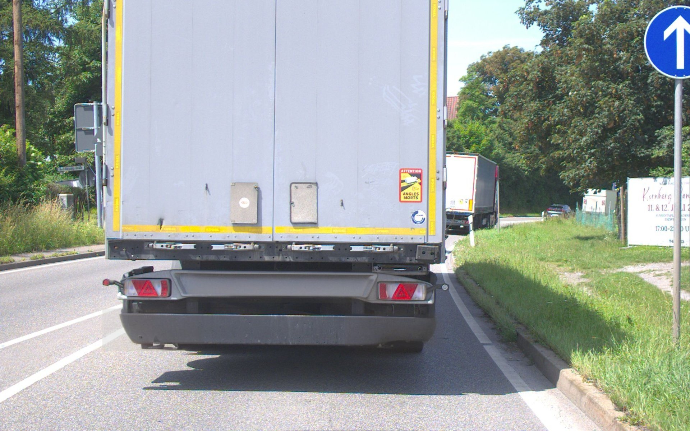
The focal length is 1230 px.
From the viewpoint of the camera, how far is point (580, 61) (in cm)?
4375

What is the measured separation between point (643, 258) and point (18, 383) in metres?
21.9

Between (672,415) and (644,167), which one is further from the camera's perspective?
(644,167)

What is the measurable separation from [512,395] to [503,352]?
2734mm

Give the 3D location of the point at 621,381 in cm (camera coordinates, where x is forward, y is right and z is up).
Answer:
(824, 187, -114)

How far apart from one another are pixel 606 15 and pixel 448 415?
29456mm

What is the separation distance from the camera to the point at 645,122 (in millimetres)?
34484

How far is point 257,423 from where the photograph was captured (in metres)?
8.44

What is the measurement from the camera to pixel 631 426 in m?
7.44

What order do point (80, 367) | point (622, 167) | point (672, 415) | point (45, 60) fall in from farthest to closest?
point (45, 60) → point (622, 167) → point (80, 367) → point (672, 415)

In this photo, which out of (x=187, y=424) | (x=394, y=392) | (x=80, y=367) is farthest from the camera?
(x=80, y=367)

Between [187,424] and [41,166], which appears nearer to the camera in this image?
[187,424]

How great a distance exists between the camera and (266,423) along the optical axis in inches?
333

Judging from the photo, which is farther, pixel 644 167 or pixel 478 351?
pixel 644 167

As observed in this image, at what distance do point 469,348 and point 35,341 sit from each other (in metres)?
4.43

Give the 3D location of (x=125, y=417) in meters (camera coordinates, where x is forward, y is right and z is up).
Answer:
(8.48, -1.50, -1.41)

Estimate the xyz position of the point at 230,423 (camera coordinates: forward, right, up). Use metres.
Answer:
(8.20, -0.75, -1.40)

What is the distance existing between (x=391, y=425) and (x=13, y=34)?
112 ft

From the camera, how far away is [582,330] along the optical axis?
39.0 ft

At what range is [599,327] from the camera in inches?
475

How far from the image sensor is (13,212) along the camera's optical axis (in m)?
30.1

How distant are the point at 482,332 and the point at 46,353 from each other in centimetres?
503

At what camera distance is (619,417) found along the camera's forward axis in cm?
786
